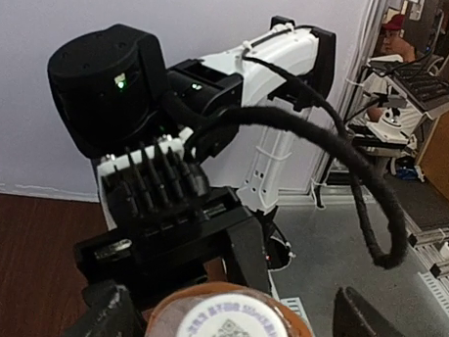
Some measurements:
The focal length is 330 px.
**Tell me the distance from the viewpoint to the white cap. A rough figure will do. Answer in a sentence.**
The camera sees the white cap at a depth of 68 mm.

